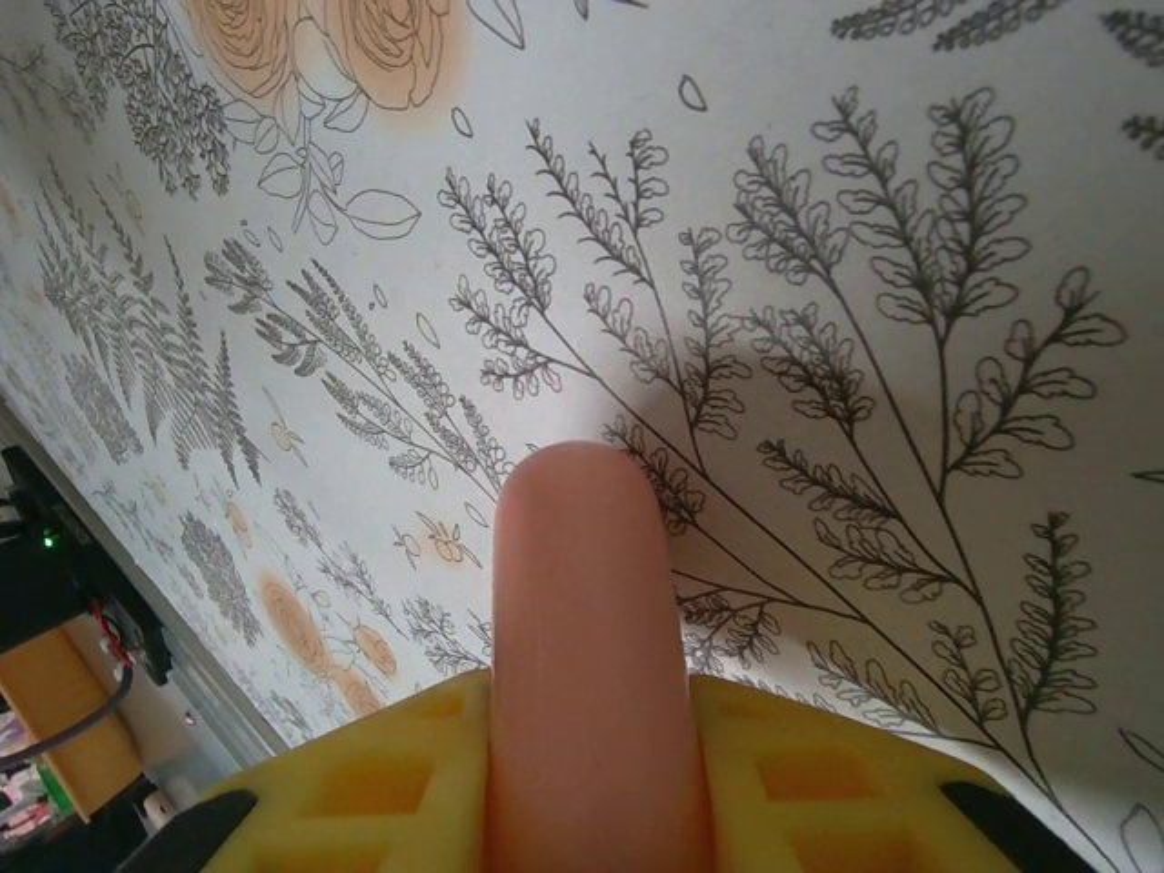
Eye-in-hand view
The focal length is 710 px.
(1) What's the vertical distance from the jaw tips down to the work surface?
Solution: Approx. 2.3 centimetres.
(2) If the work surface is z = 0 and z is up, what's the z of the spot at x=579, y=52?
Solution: Approx. 0.0 centimetres.
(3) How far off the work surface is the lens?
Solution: Approx. 7.3 centimetres.
